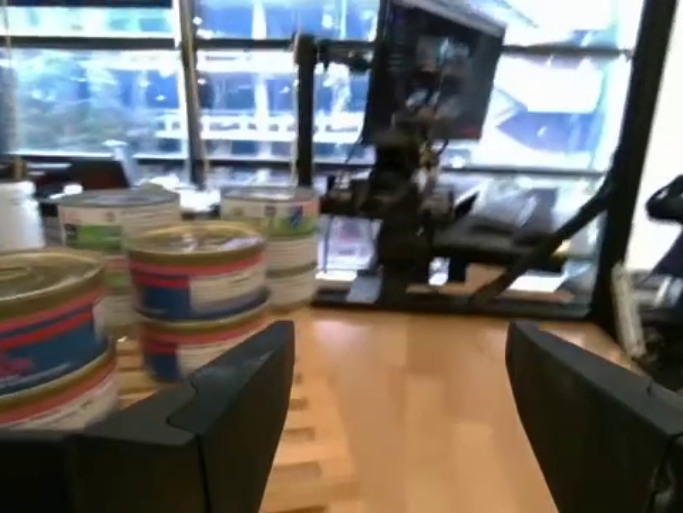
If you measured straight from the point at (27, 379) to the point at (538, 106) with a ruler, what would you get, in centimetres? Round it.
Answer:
The vector from the point at (27, 379) to the point at (538, 106) has a length of 331 cm.
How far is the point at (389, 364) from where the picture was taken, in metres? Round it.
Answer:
From the lens, the point at (389, 364) is about 0.63 m away.
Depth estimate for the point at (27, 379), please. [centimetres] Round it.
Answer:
From the viewpoint of this photo, the point at (27, 379) is 19 cm away.
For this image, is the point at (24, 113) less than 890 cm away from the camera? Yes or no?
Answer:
Yes.
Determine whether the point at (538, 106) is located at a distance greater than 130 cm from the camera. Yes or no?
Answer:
Yes.
